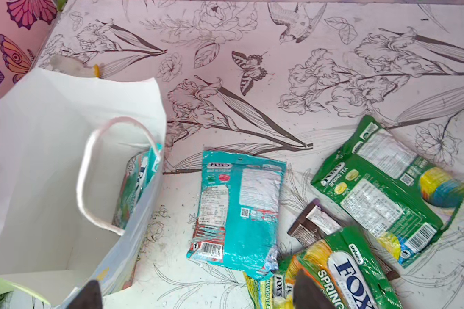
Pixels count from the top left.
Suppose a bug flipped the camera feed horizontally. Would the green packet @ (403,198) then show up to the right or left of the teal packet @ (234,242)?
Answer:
Left
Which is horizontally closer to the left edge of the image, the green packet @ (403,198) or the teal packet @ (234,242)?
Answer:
The teal packet
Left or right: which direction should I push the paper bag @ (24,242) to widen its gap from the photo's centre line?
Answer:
Left
